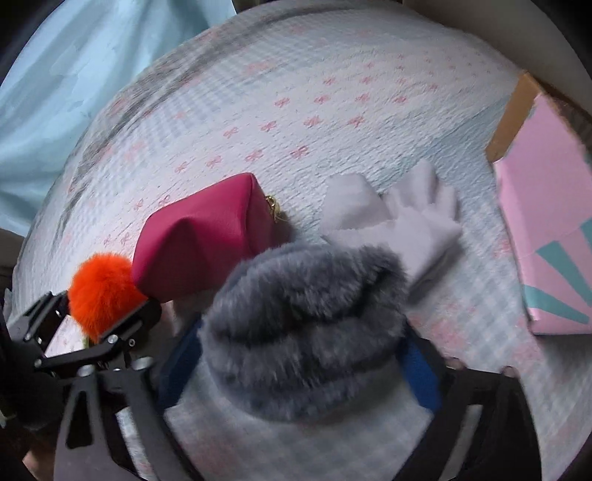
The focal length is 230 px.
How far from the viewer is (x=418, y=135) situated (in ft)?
0.513

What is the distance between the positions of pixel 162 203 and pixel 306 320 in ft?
0.609

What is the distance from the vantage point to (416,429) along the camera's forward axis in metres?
0.099

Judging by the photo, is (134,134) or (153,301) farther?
(134,134)

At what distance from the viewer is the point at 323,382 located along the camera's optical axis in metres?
0.072

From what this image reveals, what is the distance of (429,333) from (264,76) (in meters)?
0.311

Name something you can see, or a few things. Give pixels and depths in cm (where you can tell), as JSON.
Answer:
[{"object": "light blue curtain", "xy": [56, 93]}, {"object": "grey furry hat", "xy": [307, 318], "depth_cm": 7.4}, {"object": "white glove", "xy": [399, 214], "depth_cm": 13.6}, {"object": "pink cardboard box", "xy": [547, 228]}]

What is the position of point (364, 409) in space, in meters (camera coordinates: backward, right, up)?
(-0.113, 0.042, -0.097)

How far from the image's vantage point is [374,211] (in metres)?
0.137

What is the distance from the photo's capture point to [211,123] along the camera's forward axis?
205 millimetres

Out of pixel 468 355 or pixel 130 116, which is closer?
pixel 468 355

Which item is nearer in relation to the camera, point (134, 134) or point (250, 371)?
point (250, 371)

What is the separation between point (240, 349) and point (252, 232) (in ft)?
0.214

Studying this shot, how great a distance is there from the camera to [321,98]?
0.186 m

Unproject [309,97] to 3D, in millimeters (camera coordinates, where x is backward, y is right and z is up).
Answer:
(-189, 14, 157)

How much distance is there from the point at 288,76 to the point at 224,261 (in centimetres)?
22.9

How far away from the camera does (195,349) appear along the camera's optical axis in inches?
3.50

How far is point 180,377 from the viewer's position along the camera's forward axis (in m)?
0.072
